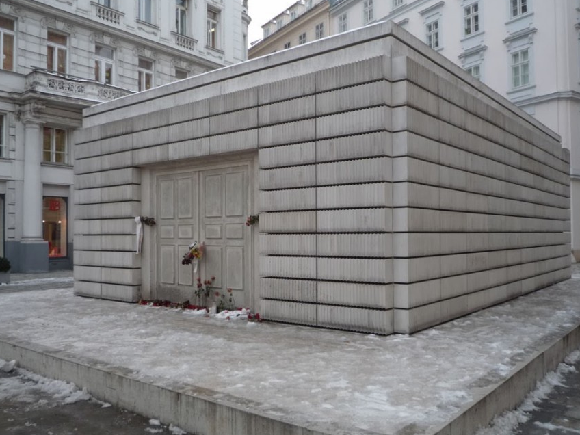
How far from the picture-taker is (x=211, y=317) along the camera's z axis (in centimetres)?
906

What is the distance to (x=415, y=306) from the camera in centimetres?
767

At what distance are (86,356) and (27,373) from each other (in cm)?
104

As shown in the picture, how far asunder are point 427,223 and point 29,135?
1993cm

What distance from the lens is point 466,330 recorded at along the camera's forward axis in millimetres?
7736

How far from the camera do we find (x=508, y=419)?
4.77m

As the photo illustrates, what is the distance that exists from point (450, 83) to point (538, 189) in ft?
21.3

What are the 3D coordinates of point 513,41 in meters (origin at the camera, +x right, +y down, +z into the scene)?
(12.24, -9.62, 27.86)

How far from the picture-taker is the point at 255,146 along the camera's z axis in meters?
9.10

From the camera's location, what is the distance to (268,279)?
345 inches

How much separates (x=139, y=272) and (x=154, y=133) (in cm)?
318

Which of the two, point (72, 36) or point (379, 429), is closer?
point (379, 429)

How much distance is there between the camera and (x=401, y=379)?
5.10 m

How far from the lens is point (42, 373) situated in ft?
20.4

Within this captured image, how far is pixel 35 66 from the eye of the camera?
2220cm

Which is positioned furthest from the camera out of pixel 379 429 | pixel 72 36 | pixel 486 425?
pixel 72 36

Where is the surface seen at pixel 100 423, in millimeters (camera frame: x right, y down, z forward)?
(-1840, 1993, 4721)

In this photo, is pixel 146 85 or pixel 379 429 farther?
pixel 146 85

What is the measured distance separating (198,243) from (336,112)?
398cm

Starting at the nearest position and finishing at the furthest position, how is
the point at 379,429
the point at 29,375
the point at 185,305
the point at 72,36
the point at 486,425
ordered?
the point at 379,429, the point at 486,425, the point at 29,375, the point at 185,305, the point at 72,36

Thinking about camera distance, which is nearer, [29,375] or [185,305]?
[29,375]

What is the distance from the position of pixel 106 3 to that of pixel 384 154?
75.1 feet

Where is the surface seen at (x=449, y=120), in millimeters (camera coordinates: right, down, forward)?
(2889, -1748, 9152)
